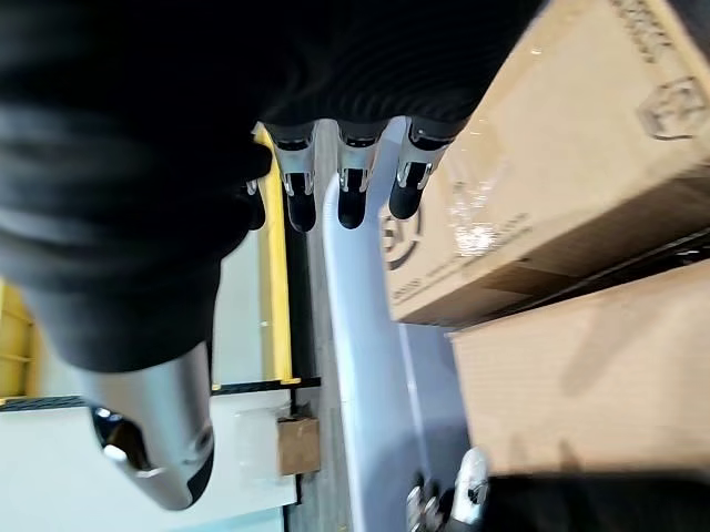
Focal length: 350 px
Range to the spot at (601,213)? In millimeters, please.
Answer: 218 mm or so.
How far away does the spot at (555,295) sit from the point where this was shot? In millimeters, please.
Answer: Maybe 334 mm.
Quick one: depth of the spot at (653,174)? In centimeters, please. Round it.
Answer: Depth: 19 cm.
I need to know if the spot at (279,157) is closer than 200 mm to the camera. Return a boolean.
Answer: true
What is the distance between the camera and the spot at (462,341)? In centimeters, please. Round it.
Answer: About 39 cm from the camera.
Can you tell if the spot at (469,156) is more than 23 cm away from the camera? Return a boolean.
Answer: true
